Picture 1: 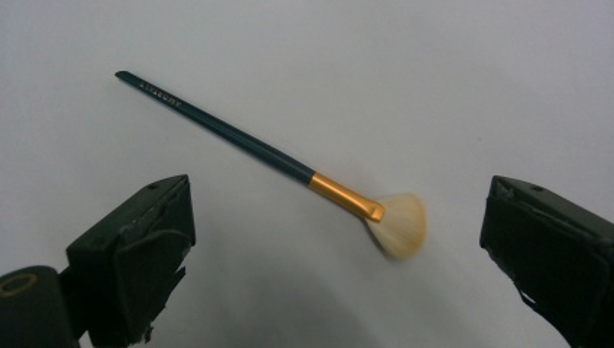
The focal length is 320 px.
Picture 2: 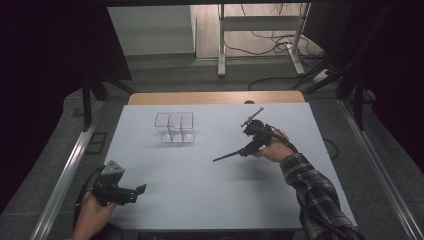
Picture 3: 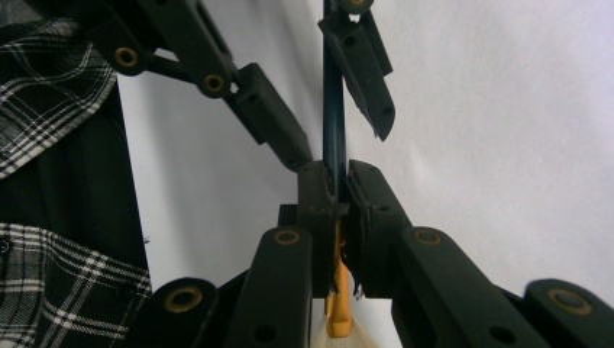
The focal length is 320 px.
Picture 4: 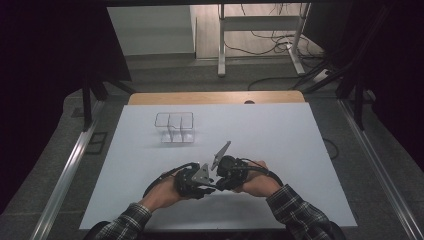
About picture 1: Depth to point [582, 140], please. Depth: 15.0 centimetres.
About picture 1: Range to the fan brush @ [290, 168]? Its depth is about 14.5 centimetres.
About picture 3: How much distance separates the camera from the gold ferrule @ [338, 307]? Roughly 9.0 centimetres from the viewpoint.
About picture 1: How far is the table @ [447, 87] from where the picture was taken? It's 15.5 centimetres away.
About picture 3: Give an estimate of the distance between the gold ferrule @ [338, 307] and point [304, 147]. ~5.9 centimetres
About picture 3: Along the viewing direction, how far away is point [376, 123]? Around 10.9 centimetres.
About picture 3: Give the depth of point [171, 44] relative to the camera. 8.8 centimetres, roughly.
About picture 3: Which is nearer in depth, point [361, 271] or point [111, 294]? Point [361, 271] is closest.
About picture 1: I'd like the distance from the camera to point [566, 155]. Point [566, 155] sits about 14.9 centimetres away.
